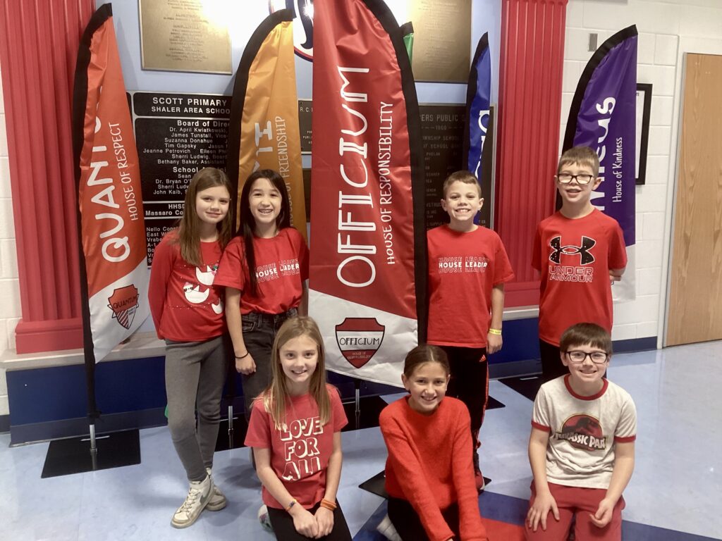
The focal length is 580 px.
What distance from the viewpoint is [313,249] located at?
238 cm

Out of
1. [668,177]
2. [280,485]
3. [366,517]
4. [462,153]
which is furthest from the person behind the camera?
[668,177]

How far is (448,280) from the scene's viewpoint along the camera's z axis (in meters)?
2.32

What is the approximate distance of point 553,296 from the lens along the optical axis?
95.0 inches

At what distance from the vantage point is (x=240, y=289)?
2176 mm

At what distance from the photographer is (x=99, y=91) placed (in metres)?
2.47

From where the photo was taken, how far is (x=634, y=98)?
10.7 ft

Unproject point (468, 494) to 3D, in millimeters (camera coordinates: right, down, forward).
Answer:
(329, 687, 1785)

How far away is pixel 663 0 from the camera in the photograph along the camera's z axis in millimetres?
3799

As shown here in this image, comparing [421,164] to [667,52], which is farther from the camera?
[667,52]

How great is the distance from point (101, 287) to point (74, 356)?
43 cm

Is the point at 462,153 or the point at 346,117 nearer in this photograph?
the point at 346,117

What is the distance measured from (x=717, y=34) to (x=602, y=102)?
4.89ft

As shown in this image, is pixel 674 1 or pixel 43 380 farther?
pixel 674 1

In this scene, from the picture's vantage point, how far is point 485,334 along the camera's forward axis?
2.33 m

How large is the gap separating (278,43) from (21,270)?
1.59 meters

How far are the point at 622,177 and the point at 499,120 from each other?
77cm

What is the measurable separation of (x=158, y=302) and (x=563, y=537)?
1625 millimetres

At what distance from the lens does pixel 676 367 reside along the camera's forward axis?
3795mm

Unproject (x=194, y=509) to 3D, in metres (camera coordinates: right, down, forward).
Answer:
(-0.61, 0.88, 2.15)

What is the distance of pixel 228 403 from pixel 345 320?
0.88 meters

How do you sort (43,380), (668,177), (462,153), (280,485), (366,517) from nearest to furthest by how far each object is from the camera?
(280,485)
(366,517)
(43,380)
(462,153)
(668,177)

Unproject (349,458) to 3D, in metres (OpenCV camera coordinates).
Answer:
(-0.05, 0.84, 2.60)
